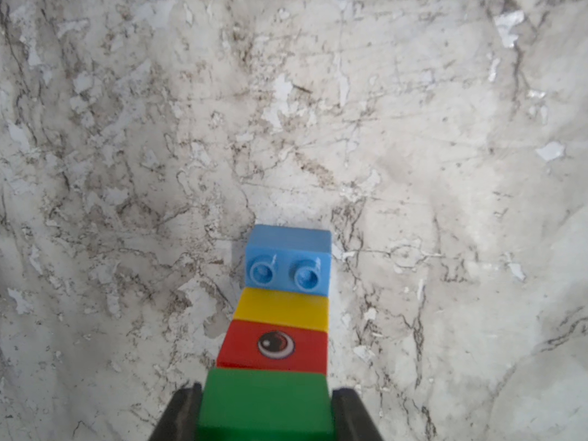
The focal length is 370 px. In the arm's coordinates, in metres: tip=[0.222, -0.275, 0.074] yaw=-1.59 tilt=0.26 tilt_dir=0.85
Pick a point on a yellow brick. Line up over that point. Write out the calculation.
Yellow brick: at (283, 308)
Where the gripper would land: (257, 403)
Error right in the picture ~ 0.003 m
Error up in the picture ~ 0.009 m
Picture right, in the arm's axes = (cos(yaw), sin(yaw)) = (cos(-1.59), sin(-1.59)) = (-0.019, -1.000)
Picture up, in the arm's axes = (-sin(yaw), cos(yaw)) = (1.000, -0.019)
Move = error right * picture right + error up * picture up = 0.003 * (-0.019, -1.000) + 0.009 * (1.000, -0.019) = (0.009, -0.003) m
Goal = tip + move = (0.222, -0.275) + (0.009, -0.003) = (0.231, -0.278) m
Distance to move = sqrt(0.009**2 + (-0.003)**2) = 0.009 m
Lined up before moving (within 0.02 m)? 0.009 < 0.02, so yes
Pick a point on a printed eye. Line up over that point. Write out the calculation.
Printed eye: at (276, 345)
Where the gripper would land: (257, 403)
Error right in the picture ~ 0.003 m
Error up in the picture ~ 0.009 m
Picture right, in the arm's axes = (cos(yaw), sin(yaw)) = (cos(-1.59), sin(-1.59)) = (-0.019, -1.000)
Picture up, in the arm's axes = (-sin(yaw), cos(yaw)) = (1.000, -0.019)
Move = error right * picture right + error up * picture up = 0.003 * (-0.019, -1.000) + 0.009 * (1.000, -0.019) = (0.009, -0.003) m
Goal = tip + move = (0.222, -0.275) + (0.009, -0.003) = (0.231, -0.278) m
Distance to move = sqrt(0.009**2 + (-0.003)**2) = 0.009 m
Lined up before moving (within 0.02 m)? 0.009 < 0.02, so yes
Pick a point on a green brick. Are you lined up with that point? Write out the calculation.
Green brick: at (265, 417)
Where the gripper would land: (257, 403)
Error right in the picture ~ 0.006 m
Error up in the picture ~ 0.017 m (as if seen from straight overhead; perspective puts the point's pixel below the landing spot)
Picture right, in the arm's axes = (cos(yaw), sin(yaw)) = (cos(-1.59), sin(-1.59)) = (-0.019, -1.000)
Picture up, in the arm's axes = (-sin(yaw), cos(yaw)) = (1.000, -0.019)
Move = error right * picture right + error up * picture up = 0.006 * (-0.019, -1.000) + 0.017 * (1.000, -0.019) = (0.017, -0.006) m
Goal = tip + move = (0.222, -0.275) + (0.017, -0.006) = (0.239, -0.281) m
Distance to move = sqrt(0.017**2 + (-0.006)**2) = 0.018 m
Lined up (within 0.02 m)? 0.018 < 0.02, so yes
